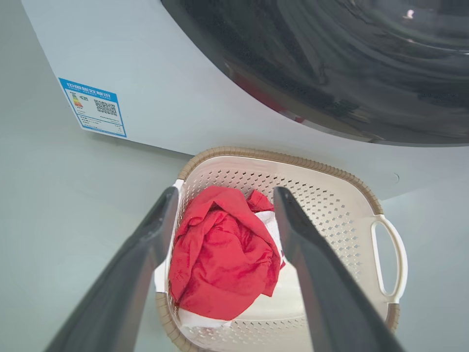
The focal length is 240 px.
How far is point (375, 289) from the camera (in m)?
0.32
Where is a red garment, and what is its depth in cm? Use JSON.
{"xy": [224, 253], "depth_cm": 29.4}
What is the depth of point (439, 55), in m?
0.18
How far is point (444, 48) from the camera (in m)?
0.18
